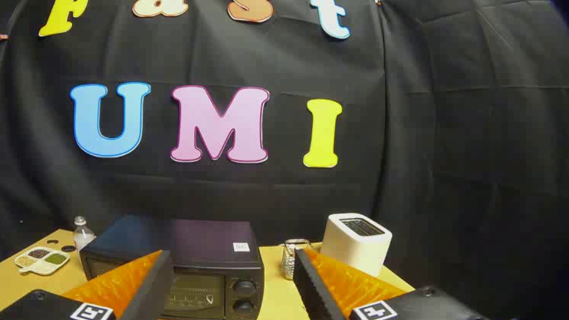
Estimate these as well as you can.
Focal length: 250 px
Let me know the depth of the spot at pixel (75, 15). 60.0 cm
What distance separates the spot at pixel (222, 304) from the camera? 37.9 cm
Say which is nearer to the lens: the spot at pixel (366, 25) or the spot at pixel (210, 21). the spot at pixel (210, 21)
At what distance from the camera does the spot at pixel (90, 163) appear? 71.7 cm
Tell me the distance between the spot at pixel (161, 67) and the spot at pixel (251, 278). 84.3 cm
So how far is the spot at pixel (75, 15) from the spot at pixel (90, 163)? 75.5 cm
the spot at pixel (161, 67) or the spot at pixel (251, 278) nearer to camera the spot at pixel (251, 278)
